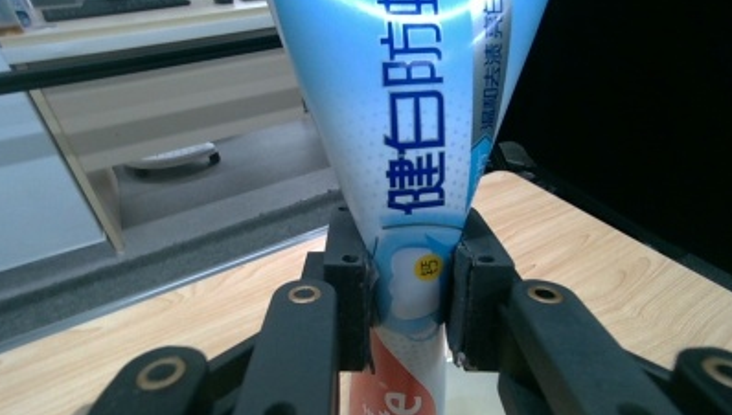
The tube near (x=403, y=127) — depth? Measure in millimetres. No need to be exact. Don't use digits.
Seventy-six millimetres.
From the camera, how far is the surface at (x=423, y=160)? Measure in millimetres. No need to be exact. Don't use digits.
Seventy-eight millimetres.
What's the z-distance of the surface at (x=354, y=177) from the camera? Measure in millimetres. No need to be exact. Don't use digits.
Eighty-one millimetres.
